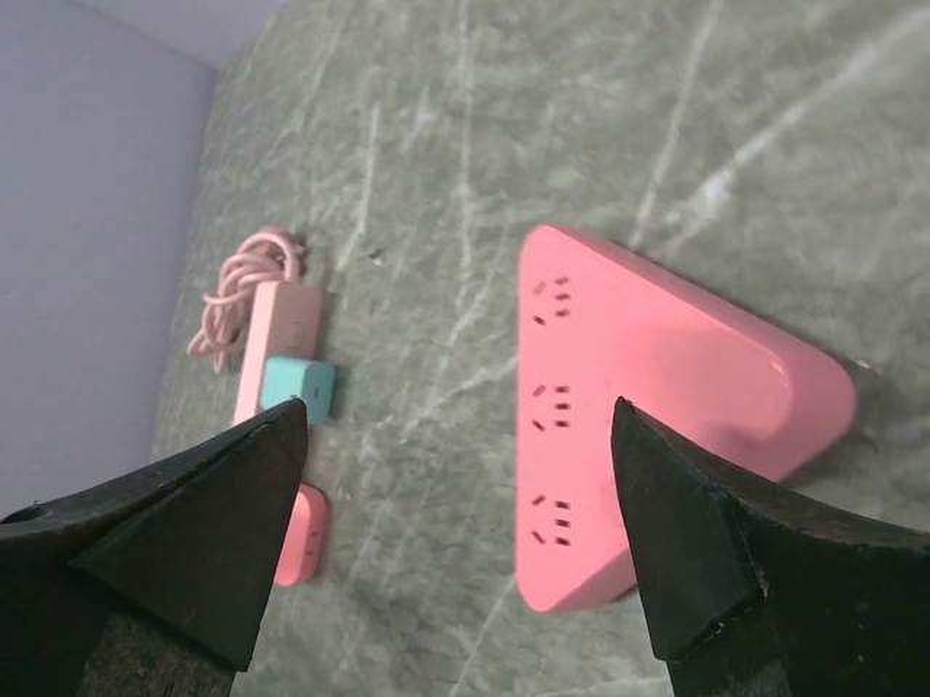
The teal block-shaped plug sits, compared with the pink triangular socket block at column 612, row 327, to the left in the photo.
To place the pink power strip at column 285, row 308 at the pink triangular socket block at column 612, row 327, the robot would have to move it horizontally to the right in the image.
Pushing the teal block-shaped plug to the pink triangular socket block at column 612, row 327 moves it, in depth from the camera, closer
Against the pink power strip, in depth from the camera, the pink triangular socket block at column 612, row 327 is closer.
